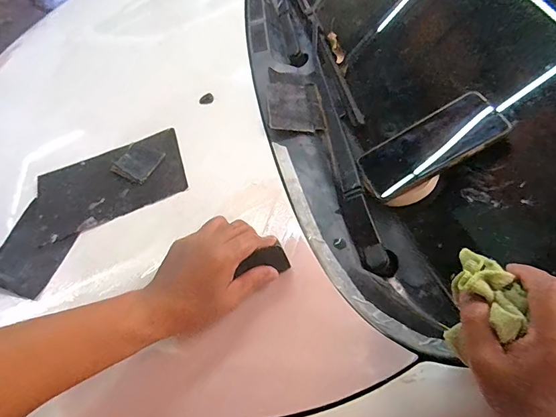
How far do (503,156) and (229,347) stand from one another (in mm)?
373

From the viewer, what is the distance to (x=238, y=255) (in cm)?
38.5

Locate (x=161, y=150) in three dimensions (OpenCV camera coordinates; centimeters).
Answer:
(-17.8, -8.9, 58.9)

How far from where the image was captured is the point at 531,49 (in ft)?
1.544

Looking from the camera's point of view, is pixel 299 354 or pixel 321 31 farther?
pixel 321 31

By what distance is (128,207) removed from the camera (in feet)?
1.767

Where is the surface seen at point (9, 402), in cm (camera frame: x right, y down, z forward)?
(-20.5, 14.8, 29.4)

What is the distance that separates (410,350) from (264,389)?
0.482 ft

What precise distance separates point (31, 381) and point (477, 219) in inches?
17.89

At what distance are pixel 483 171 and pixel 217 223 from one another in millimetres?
312

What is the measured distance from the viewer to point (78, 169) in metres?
0.606

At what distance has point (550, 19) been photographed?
0.459 meters

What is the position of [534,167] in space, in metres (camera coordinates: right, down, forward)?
(0.280, -0.044, 0.419)

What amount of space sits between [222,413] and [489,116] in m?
0.431

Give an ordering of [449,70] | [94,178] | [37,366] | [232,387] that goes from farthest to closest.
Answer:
[94,178] > [449,70] > [232,387] > [37,366]

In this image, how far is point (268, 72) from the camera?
0.670 metres

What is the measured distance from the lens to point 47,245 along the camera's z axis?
1.732 feet

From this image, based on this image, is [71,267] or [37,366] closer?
[37,366]

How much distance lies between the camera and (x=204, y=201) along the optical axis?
519mm

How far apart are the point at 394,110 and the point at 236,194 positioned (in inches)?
10.19

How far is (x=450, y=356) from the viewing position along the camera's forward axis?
0.355 meters

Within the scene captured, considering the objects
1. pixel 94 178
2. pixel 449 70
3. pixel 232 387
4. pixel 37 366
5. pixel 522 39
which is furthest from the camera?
pixel 94 178

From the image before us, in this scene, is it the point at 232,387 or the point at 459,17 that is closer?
the point at 232,387
